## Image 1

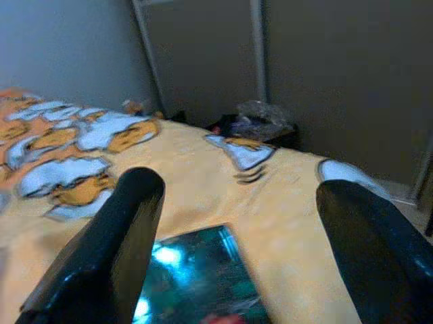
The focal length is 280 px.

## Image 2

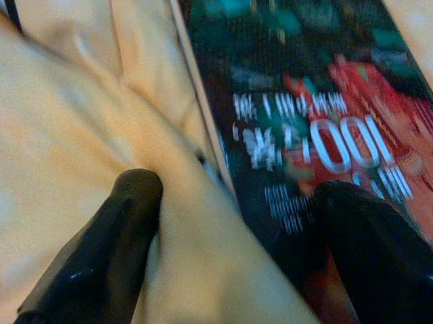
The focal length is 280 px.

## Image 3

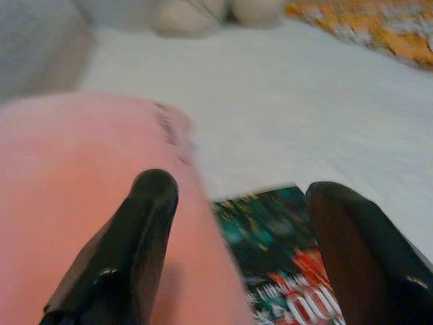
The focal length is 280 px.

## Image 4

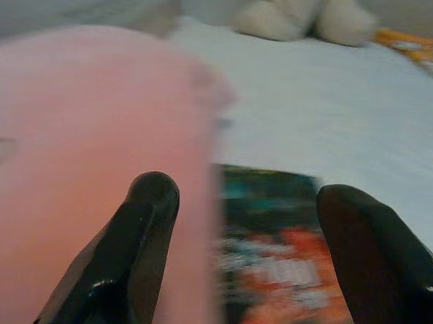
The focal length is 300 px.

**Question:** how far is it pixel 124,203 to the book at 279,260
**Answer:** about 0.192 metres

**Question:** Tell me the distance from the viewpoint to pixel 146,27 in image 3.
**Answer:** about 0.978 metres

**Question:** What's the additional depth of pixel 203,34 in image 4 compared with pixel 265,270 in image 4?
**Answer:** about 0.682 metres

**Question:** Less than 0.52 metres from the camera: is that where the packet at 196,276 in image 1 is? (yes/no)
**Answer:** yes

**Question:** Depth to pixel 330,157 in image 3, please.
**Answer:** about 0.408 metres

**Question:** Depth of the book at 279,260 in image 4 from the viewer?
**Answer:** about 0.243 metres

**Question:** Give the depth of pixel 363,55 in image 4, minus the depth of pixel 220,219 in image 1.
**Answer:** 0.574 metres

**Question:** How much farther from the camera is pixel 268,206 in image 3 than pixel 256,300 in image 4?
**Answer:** 0.107 metres

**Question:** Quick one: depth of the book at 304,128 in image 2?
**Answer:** about 0.118 metres

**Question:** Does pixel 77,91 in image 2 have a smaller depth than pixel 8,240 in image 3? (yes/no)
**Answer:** yes

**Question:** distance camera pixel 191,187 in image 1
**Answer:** about 0.375 metres

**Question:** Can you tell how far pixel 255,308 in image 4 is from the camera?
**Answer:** about 0.206 metres

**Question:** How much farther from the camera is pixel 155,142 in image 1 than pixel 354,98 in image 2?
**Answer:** 0.367 metres

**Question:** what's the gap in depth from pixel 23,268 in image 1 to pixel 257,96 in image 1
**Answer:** about 0.914 metres

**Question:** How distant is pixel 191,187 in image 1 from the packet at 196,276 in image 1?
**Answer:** about 0.136 metres

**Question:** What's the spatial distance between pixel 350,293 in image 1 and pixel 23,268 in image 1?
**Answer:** about 0.273 metres

